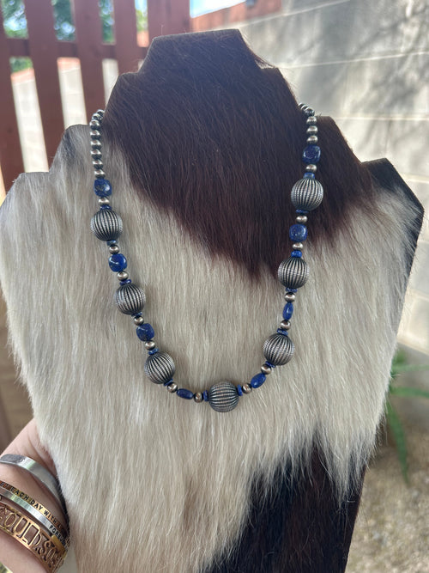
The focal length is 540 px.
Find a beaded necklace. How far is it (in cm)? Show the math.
Position in the image: (285, 274)
Opposite edges: (190, 398), (300, 104)
Apparent size = √((300 - 190)² + (398 - 104)²) = 314 px
Real size ≈ 17.5 cm
Distance from the camera = focal length · real size / apparent size = 540 · 17.5 / 314 = 30.1 cm
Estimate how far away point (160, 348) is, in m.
0.315
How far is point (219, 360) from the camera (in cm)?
32.0
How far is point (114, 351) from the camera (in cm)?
31.6
